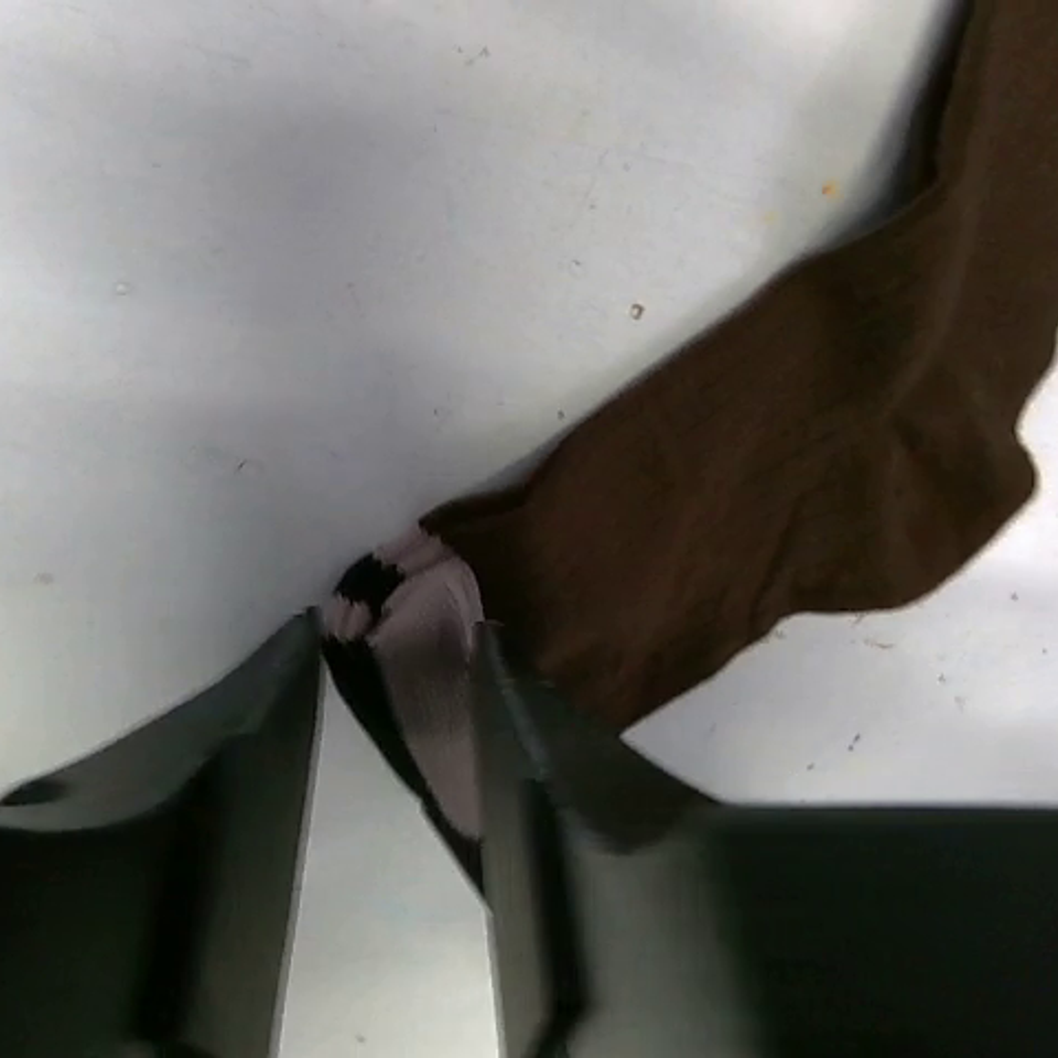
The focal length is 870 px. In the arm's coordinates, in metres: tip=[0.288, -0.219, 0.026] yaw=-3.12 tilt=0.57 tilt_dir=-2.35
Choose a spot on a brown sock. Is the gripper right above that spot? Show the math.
Brown sock: at (823, 457)
Where the gripper would land: (380, 613)
Gap right in the picture ~ 0.101 m
Gap up in the picture ~ 0.014 m
Picture right, in the arm's axes = (cos(yaw), sin(yaw)) = (cos(-3.12), sin(-3.12)) = (-1.000, -0.022)
Picture up, in the arm's axes = (-sin(yaw), cos(yaw)) = (0.022, -1.000)
Move = gap right * picture right + gap up * picture up = 0.101 * (-1.000, -0.022) + 0.014 * (0.022, -1.000) = (-0.101, -0.016) m
Goal = tip + move = (0.288, -0.219) + (-0.101, -0.016) = (0.187, -0.235) m
Distance to move = sqrt((-0.101)**2 + (-0.016)**2) = 0.102 m
Lined up (within 0.02 m)? 0.102 >= 0.02, so no
